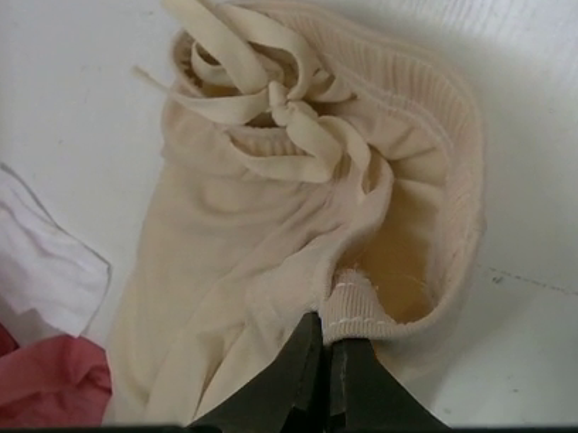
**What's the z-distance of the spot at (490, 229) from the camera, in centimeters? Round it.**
25

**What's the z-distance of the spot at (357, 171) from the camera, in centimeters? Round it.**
24

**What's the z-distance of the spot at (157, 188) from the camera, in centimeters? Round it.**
34

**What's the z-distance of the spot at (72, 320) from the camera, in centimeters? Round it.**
45

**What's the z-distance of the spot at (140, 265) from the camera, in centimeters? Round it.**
37

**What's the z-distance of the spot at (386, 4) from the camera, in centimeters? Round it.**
24

